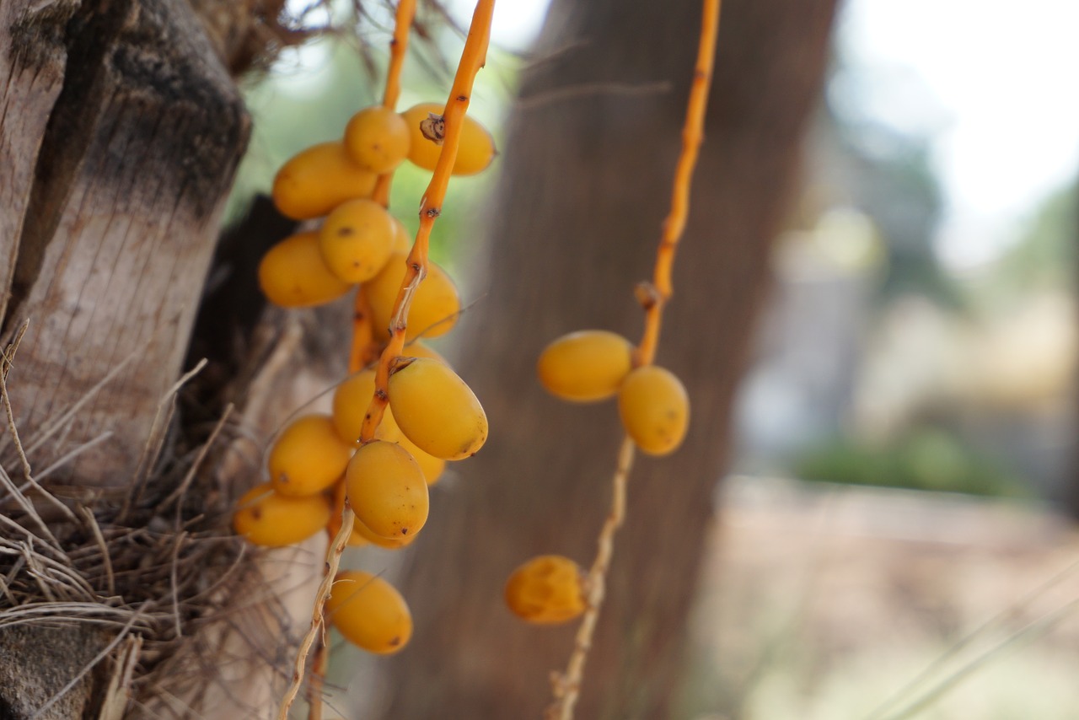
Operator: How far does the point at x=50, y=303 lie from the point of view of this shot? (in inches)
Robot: about 16.9 inches
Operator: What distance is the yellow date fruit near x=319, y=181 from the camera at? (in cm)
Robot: about 41.6 centimetres
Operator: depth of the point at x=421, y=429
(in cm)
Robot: about 34.6 centimetres
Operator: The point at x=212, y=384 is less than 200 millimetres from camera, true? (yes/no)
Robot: no
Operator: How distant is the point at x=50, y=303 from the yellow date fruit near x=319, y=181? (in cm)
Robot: about 9.0 centimetres
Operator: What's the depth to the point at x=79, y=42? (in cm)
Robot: about 41.9 centimetres
